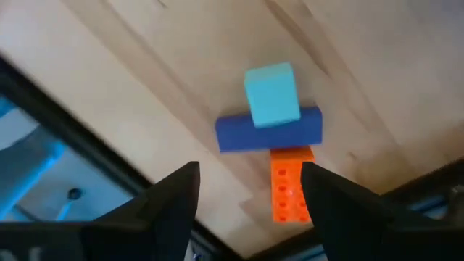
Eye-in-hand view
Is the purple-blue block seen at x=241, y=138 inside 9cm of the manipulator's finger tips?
yes
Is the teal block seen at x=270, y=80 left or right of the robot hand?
right
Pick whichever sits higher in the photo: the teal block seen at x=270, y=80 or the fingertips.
the teal block seen at x=270, y=80
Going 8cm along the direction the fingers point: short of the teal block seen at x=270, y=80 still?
no
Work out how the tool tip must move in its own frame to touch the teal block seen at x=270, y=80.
right: 1.2cm; up: 3.4cm; forward: 4.2cm
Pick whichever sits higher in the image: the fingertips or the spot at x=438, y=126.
the spot at x=438, y=126
